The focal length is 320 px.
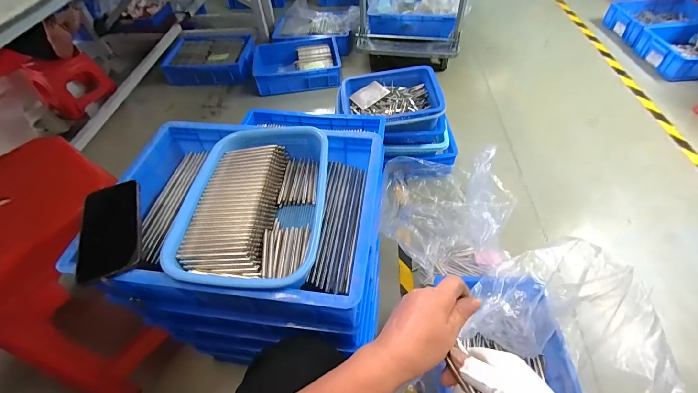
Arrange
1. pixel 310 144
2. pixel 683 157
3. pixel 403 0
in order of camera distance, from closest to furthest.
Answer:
pixel 310 144
pixel 683 157
pixel 403 0

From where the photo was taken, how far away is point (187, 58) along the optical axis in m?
1.688

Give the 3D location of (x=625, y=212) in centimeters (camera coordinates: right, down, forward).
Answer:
(87.4, 5.2, 102.3)

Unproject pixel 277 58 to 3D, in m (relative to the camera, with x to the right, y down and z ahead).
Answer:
(-0.368, -0.711, 1.663)

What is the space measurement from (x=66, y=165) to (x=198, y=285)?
44.4cm

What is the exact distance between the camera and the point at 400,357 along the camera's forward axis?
313 mm

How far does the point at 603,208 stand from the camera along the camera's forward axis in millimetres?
1047

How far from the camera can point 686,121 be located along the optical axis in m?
1.261

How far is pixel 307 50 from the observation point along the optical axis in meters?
1.583

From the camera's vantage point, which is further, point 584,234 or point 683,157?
point 683,157

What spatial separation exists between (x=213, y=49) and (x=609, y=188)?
1.900m

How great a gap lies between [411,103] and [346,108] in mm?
213

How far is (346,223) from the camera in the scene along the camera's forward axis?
0.523m

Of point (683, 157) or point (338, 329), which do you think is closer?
point (338, 329)

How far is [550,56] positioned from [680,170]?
813 millimetres

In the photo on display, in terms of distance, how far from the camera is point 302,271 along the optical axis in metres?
0.393

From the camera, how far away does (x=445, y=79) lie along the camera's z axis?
1594 millimetres

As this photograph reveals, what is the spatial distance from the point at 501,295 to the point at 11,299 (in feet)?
2.634

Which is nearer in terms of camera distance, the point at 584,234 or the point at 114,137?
the point at 584,234

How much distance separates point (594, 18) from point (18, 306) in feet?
8.163

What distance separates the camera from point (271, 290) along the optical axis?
0.386 meters

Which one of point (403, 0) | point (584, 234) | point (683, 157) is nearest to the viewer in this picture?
point (584, 234)

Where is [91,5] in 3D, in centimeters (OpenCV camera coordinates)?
(-139.1, -103.0, 174.1)
